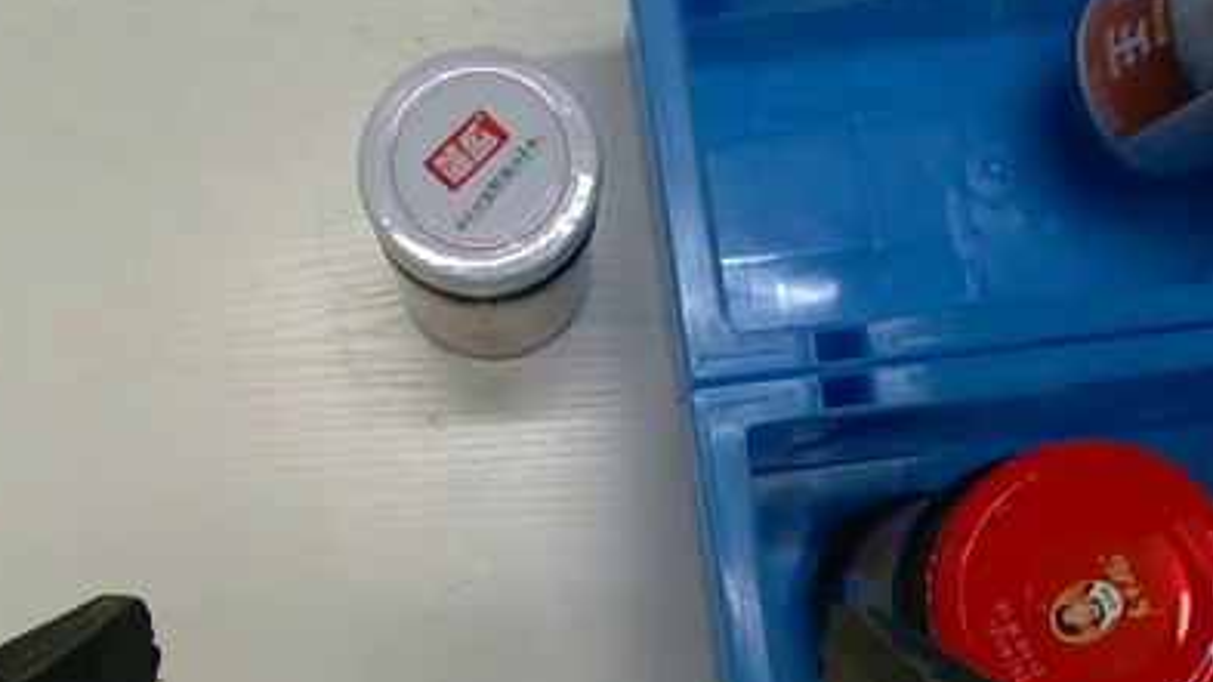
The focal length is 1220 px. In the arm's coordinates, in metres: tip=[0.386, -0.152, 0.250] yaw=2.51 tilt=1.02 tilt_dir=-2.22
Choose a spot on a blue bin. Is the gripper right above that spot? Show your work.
Blue bin: pixel (921, 282)
Where the gripper would land: (494, 645)
Error right in the image ≈ 0.138 m
Error up in the image ≈ 0.116 m
Image right, in the arm's axes = (cos(yaw), sin(yaw)) = (cos(2.51), sin(2.51)) = (-0.807, 0.590)
Image up, in the arm's axes = (-sin(yaw), cos(yaw)) = (-0.590, -0.807)
Move = error right · image right + error up · image up = 0.138 · (-0.807, 0.590) + 0.116 · (-0.590, -0.807) = (-0.180, -0.012) m
New position = tip + move = (0.386, -0.152) + (-0.180, -0.012) = (0.206, -0.164) m
Length of the move = √((-0.180)² + (-0.012)²) = 0.180 m
Lined up (within 0.02 m)? 0.180 ≥ 0.02, so no
